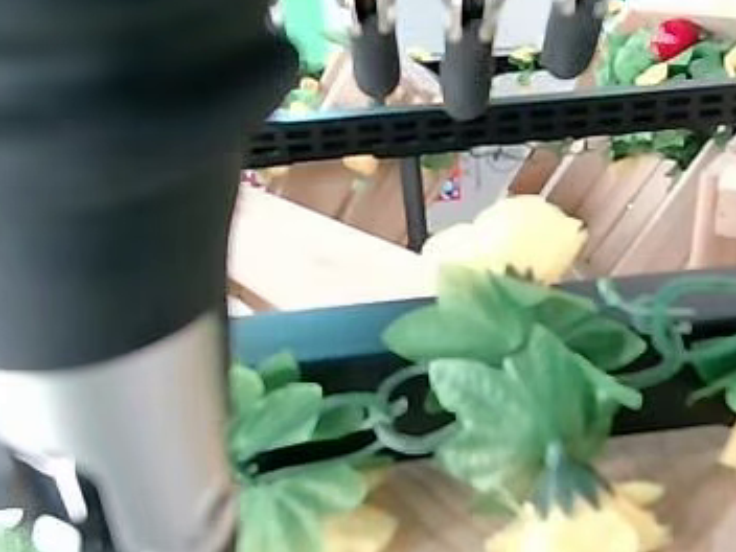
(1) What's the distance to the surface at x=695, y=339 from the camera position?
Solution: 13.6 centimeters
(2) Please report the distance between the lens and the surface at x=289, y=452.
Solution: 13.2 centimeters
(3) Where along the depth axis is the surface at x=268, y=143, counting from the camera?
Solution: 56.3 centimeters
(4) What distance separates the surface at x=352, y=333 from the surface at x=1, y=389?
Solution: 8.0 centimeters
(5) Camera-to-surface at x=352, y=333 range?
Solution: 13.7 centimeters
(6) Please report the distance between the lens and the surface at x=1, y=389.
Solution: 6.2 centimeters
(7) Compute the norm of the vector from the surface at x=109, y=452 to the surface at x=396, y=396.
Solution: 7.4 centimeters
